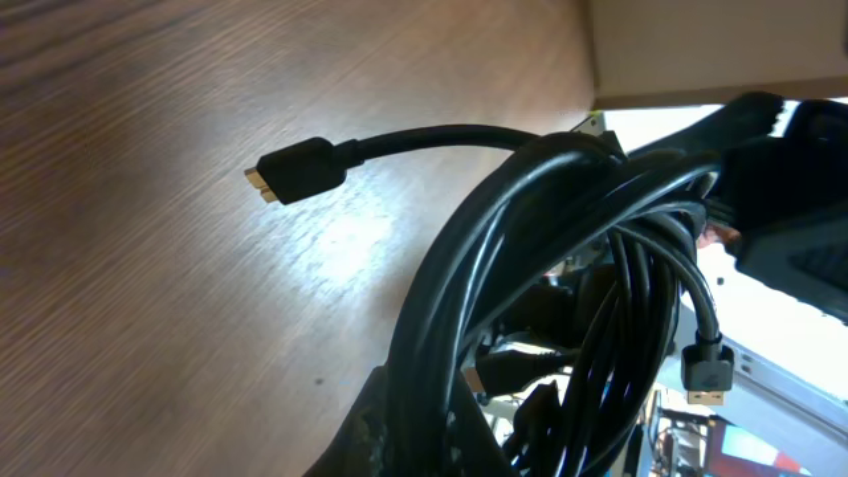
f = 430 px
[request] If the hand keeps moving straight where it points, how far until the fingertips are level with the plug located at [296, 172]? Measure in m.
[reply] 0.067m
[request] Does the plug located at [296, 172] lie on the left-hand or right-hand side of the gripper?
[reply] left
